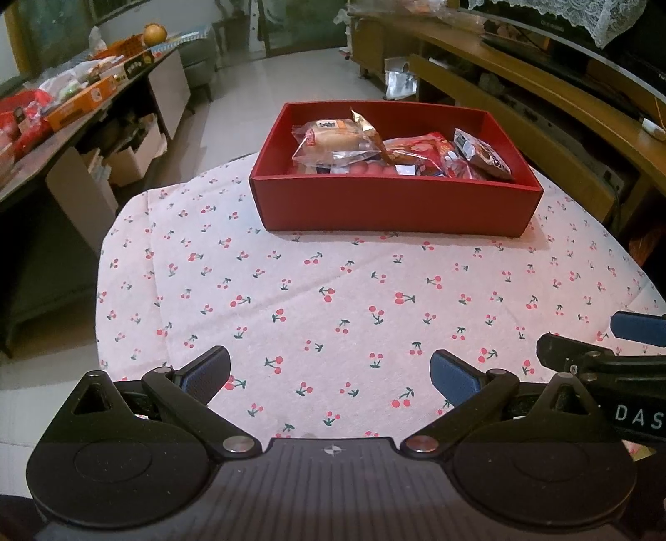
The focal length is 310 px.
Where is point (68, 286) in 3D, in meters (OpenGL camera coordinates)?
(-0.524, -0.010, -0.452)

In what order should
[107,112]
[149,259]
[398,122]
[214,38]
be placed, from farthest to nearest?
1. [214,38]
2. [107,112]
3. [398,122]
4. [149,259]

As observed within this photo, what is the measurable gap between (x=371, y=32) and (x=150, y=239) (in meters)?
1.289

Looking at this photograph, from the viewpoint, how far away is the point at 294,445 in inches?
2.37

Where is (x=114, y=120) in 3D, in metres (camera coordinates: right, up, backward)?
(-0.647, 0.476, -0.663)

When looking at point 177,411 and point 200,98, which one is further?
point 200,98

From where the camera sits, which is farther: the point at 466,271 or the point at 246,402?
the point at 466,271

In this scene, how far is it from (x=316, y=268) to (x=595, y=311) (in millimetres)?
297

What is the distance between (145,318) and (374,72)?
1.335 metres

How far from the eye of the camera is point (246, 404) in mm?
216

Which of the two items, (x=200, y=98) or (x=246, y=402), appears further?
(x=200, y=98)

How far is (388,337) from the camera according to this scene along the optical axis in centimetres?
24.4

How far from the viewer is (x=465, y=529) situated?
0.035m

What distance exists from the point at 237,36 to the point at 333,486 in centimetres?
362.4

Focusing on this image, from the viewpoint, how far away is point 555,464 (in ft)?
0.142

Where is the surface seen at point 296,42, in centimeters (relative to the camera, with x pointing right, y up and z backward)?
(-29.9, 199.8, -203.7)

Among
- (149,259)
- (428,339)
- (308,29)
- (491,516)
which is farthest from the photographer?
(308,29)

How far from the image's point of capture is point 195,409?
0.071 metres

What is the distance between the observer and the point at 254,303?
10.53 inches

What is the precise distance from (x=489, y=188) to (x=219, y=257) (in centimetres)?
27.2

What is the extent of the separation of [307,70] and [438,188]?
180.7 centimetres

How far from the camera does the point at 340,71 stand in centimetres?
153.0

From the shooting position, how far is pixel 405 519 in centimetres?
3.9
